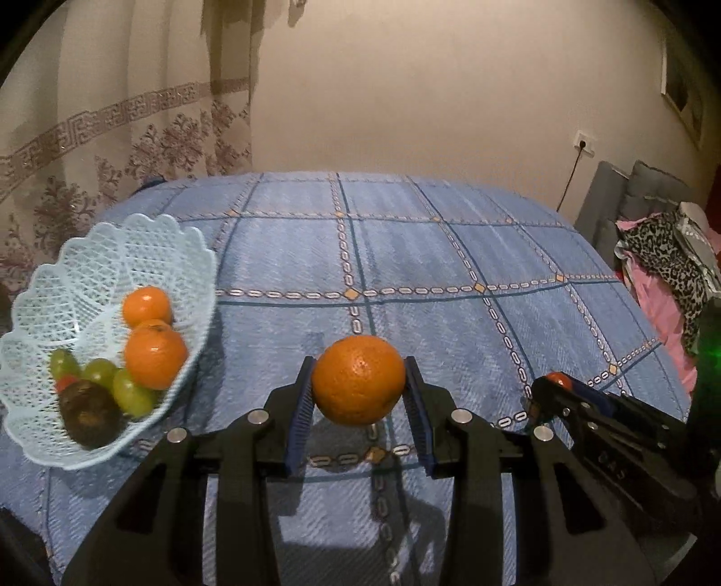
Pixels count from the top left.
**So how far away from us is pixel (x=390, y=445) in this picture? Round it. Write numbers in words.**
Fifteen centimetres

**So how far away from us is pixel (x=313, y=322) in this picture? Round it. Write numbers in words.**
Twenty-one centimetres

**So how far away from us is pixel (x=479, y=204) in this picture? Round it. Write numbers in words.**
Forty centimetres

**So how far away from us is pixel (x=469, y=178) in this picture? Round it. Write numbers in words.**
One hundred seven centimetres

